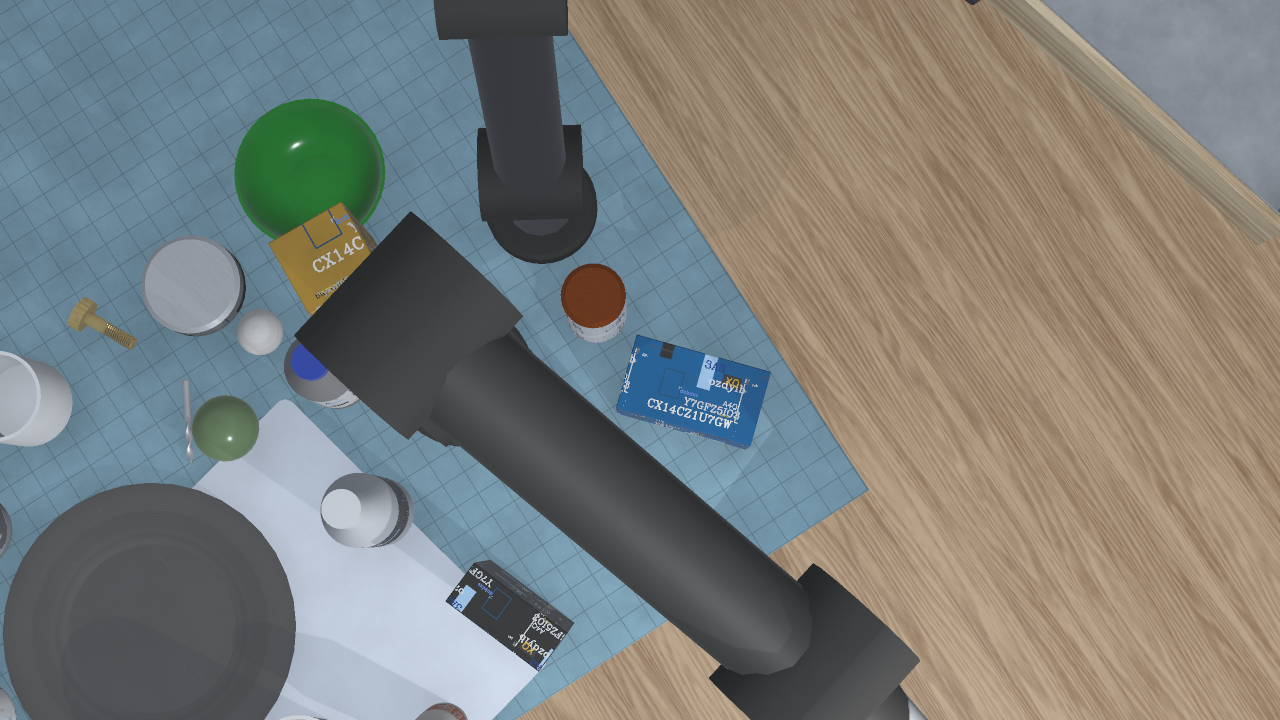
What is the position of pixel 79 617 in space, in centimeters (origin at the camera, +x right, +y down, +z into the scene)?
(-48.2, 22.2, 174.8)

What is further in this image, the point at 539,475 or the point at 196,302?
the point at 196,302

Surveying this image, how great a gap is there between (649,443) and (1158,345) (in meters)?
0.919

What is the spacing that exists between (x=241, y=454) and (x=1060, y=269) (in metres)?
1.129

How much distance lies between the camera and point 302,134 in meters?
1.778

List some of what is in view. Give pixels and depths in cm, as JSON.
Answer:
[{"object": "plate", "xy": [149, 612], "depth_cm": 174.9}, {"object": "can", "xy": [594, 302], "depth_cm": 164.4}]

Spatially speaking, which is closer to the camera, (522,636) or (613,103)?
(522,636)

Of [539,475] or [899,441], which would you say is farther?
[899,441]

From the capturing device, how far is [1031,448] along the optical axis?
95.80 inches

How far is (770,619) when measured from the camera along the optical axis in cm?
126.8

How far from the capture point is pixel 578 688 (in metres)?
2.408

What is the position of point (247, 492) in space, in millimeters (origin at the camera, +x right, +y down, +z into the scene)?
(-340, 115, 1762)

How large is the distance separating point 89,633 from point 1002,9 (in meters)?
1.251

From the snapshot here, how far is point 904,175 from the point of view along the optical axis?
2.461 meters

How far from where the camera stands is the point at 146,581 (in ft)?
5.746

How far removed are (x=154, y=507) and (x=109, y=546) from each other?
0.052 metres

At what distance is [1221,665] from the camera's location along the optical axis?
7.913 feet

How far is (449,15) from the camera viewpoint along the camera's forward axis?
1250 mm
